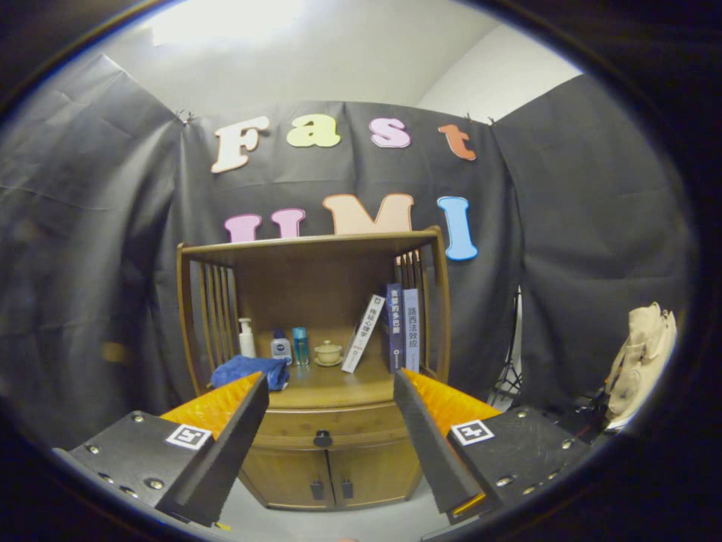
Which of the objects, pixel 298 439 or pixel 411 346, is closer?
pixel 298 439

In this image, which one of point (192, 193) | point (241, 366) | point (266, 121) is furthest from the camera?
point (266, 121)

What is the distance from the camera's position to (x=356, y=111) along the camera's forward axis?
0.998 m

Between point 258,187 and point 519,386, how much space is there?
1.733 metres

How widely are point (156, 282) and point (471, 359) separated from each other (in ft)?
4.385

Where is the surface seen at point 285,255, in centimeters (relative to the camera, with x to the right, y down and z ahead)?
(-18.7, -4.5, 59.4)

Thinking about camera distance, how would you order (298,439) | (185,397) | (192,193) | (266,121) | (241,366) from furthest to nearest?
(266,121) → (192,193) → (185,397) → (241,366) → (298,439)

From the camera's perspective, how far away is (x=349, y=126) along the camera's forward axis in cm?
97.7

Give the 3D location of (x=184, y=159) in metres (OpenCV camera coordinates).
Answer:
(-0.798, -0.618, 0.817)

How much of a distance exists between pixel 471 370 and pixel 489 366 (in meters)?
0.110

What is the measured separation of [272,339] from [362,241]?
20.27 inches

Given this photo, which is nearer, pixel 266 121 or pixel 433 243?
pixel 433 243

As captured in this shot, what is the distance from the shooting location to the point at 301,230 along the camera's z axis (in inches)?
35.21

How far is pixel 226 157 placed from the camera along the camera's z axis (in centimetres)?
88.8

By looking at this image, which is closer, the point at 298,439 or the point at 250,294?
the point at 298,439

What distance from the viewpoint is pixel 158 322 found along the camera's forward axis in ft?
2.174

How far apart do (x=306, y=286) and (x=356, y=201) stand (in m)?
0.431

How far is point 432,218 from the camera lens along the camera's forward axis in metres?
0.970

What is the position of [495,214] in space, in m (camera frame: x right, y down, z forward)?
(0.630, -0.304, 0.998)

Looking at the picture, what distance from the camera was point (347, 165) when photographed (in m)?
0.951

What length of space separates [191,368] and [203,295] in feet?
0.667

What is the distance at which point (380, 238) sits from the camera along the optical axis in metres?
0.485

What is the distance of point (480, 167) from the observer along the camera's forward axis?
3.427ft
